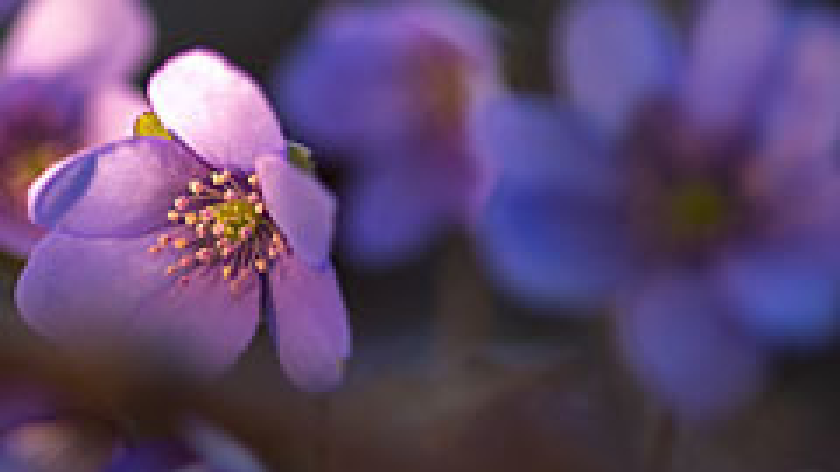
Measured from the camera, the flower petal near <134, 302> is 19.5 centimetres away.
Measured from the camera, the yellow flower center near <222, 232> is 20.0 centimetres away.
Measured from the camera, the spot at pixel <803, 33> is 25.8 centimetres away.
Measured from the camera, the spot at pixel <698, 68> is 25.9 centimetres away.
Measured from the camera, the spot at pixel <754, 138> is 26.0 centimetres away.
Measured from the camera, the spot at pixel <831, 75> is 25.7 centimetres away.
